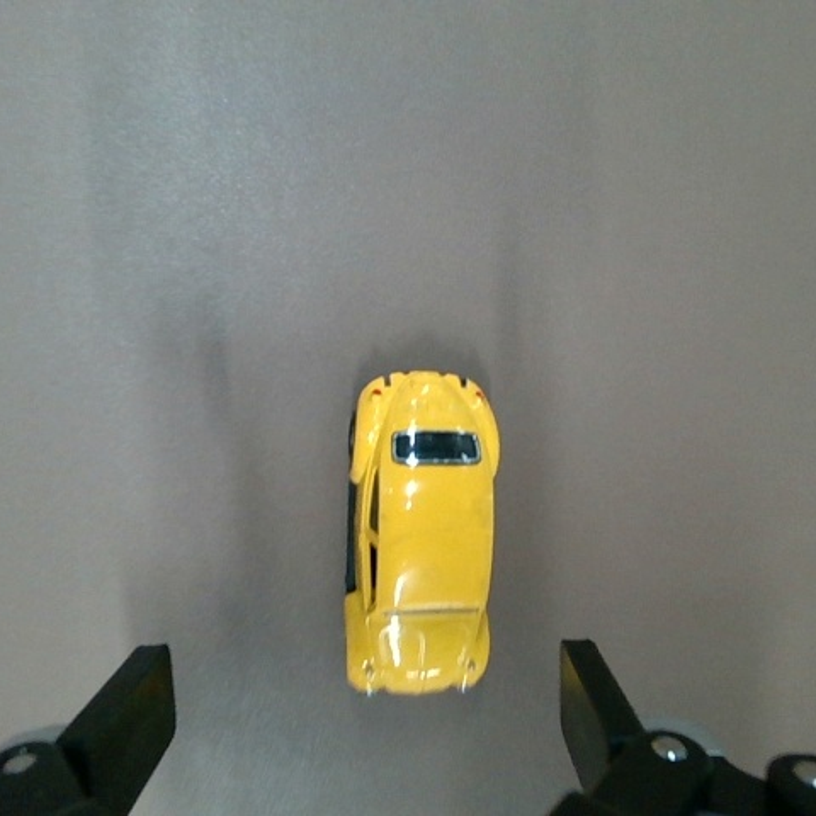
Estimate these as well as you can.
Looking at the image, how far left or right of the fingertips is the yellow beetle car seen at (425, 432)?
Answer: 1.5 centimetres to the right.
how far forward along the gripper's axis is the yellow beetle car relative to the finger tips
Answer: Around 4.0 centimetres.
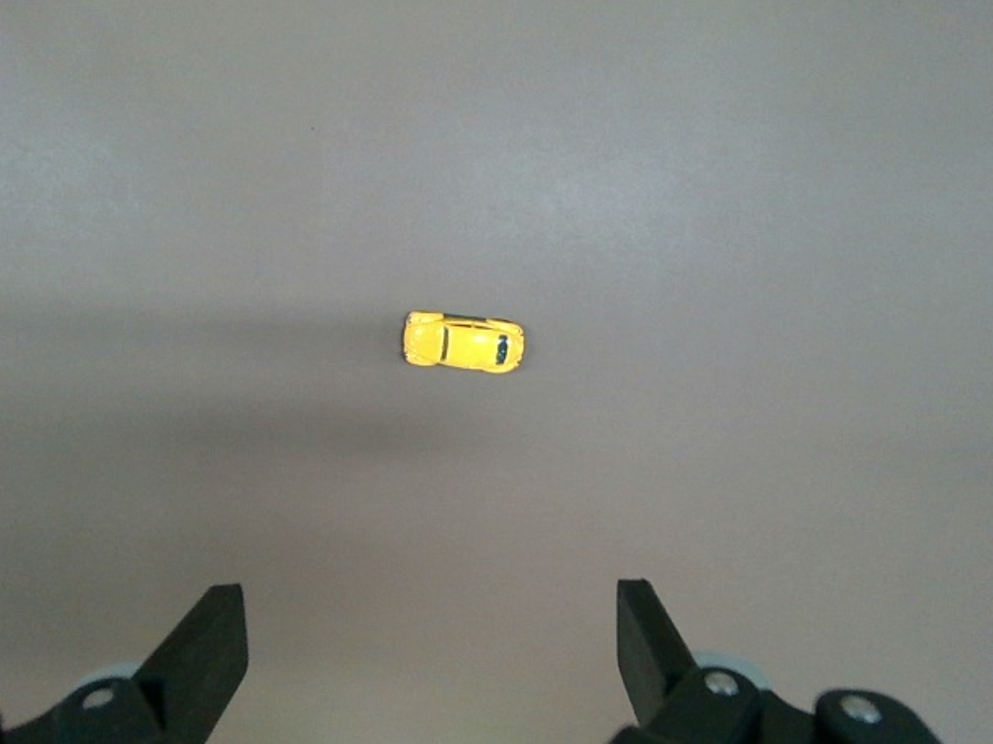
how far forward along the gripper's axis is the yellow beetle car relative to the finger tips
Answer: Around 39.6 centimetres.
